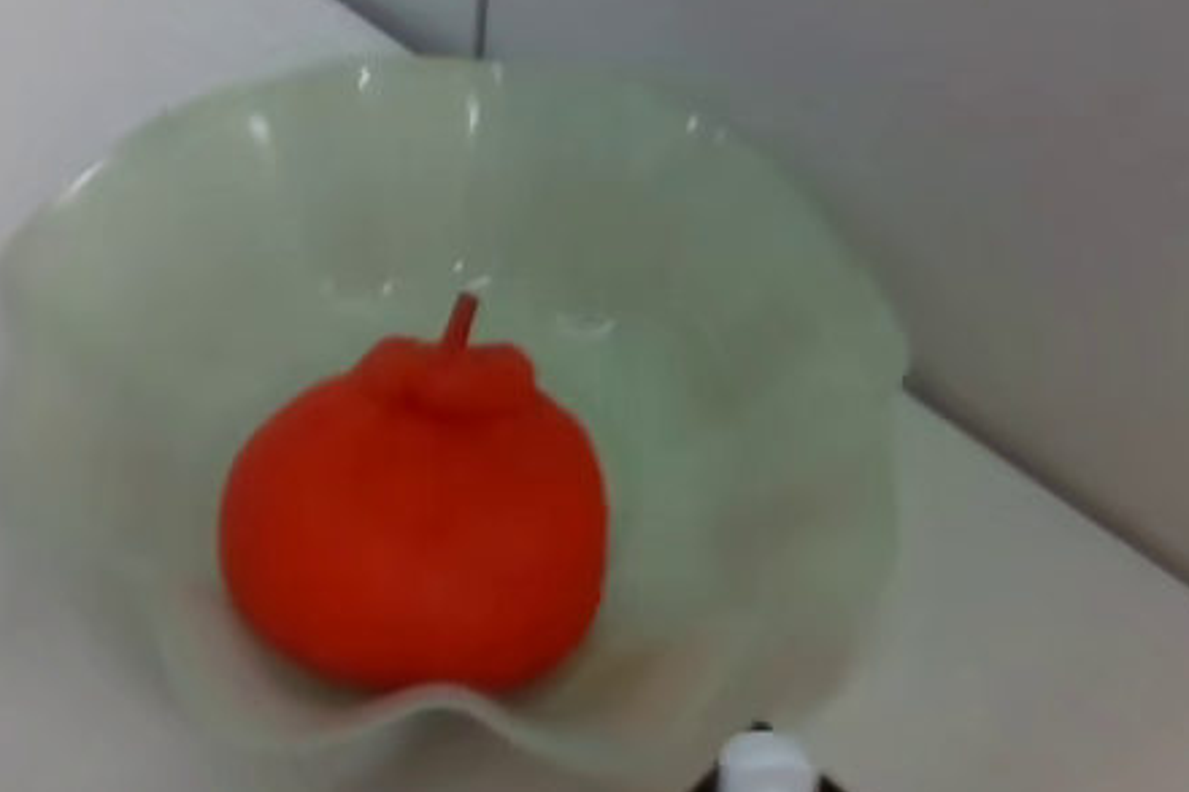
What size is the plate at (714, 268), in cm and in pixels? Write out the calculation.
Real size ~ 20.9 cm
Opposite edges: (0, 373), (891, 451)
Size in the image = sqrt((891 - 0)**2 + (451 - 373)**2) = 894 px
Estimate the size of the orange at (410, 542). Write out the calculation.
Real size ~ 8.3 cm
Opposite edges: (262, 640), (583, 430)
Size in the image = sqrt((583 - 262)**2 + (640 - 430)**2) = 384 px
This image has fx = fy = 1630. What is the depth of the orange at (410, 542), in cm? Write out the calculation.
Distance from the camera = focal length * real size / size in the image = 1630 * 8.3 / 384 = 35.2 cm
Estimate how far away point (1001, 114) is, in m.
0.41
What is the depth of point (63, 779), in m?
0.35
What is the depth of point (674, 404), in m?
0.44
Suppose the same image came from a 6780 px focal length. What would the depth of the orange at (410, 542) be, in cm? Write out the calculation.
Distance from the camera = focal length * real size / size in the image = 6780 * 8.3 / 384 = 146.5 cm
